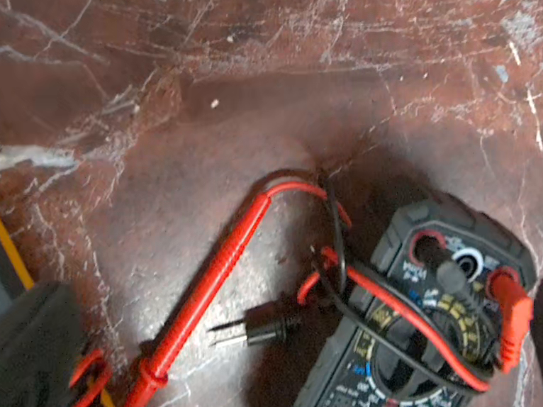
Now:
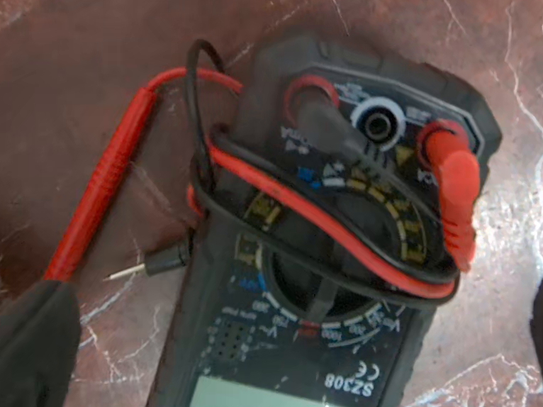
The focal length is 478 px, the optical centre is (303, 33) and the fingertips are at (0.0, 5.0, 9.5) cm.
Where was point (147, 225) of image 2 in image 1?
[245, 302]
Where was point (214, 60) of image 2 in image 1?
[318, 178]
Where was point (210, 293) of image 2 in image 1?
[330, 375]
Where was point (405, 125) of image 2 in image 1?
[482, 268]
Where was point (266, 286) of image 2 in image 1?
[370, 372]
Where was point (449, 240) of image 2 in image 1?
[505, 354]
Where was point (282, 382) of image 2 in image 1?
out of view
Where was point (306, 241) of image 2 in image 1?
[405, 342]
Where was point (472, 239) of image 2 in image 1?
[518, 355]
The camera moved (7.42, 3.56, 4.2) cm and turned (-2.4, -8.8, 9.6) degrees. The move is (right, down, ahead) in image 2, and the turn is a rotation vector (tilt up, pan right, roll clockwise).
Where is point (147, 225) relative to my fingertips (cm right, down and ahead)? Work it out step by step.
In image 1: (245, 302)
Lens distortion: small
Corrected for the turn = (245, 302) rotated by (2.4, 8.8, -9.6) degrees = (362, 276)
Parallax in x = 362 - 147 = 215 px
Pixels from centre = 362 - 303 = 59 px
Depth = (focal length × move right - pixels from centre × move ahead) / parallax = (478 × 7.42 - 59 × 4.2) / 215 = (3546.76 - 247.8) / 215 = 3298.96 / 215 = 15.3 cm
Right of the camera ≈ -5.0 cm
Down from the camera ≈ 5.8 cm
Offset = (right, down, depth) - fingertips = (-5.0, 5.8, 15.3) - (0.0, 5.0, 9.5) = (-5.0, 0.8, 5.8) cm
Between the fingers? no
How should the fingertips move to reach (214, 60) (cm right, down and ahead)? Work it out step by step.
In image 1: (318, 178)
Lens distortion: small
Corrected for the turn = (318, 178) rotated by (2.4, 8.8, -9.6) degrees = (414, 148)
Parallax in x = 414 - 214 = 200 px
Pixels from centre = 414 - 303 = 111 px
Depth = (focal length × move right - pixels from centre × move ahead) / parallax = (478 × 7.42 - 111 × 4.2) / 200 = (3546.76 - 466.2) / 200 = 3080.56 / 200 = 15.4 cm
Right of the camera = (x - centre x) × depth / focal length = (214 - 303) × 15.4 / 478 = -2.9 cm
Down from the camera = (y - centre y) × depth / focal length = (60 - 33) × 15.4 / 478 = 0.9 cm
Offset = (right, down, depth) - fingertips = (-2.9, 0.9, 15.4) - (0.0, 5.0, 9.5) = (-2.9, -4.1, 5.9) cm
Between the fingers? no
